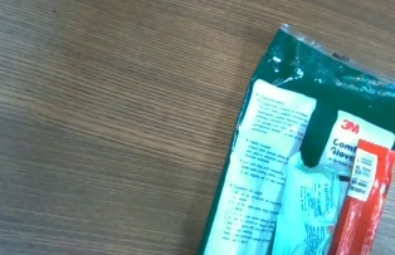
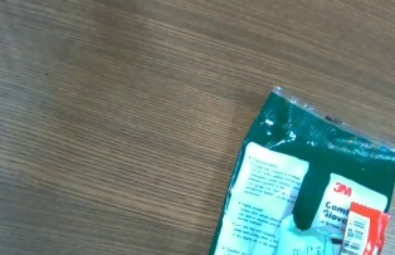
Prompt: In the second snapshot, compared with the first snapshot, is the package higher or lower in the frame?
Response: lower

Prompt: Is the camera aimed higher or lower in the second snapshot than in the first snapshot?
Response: higher

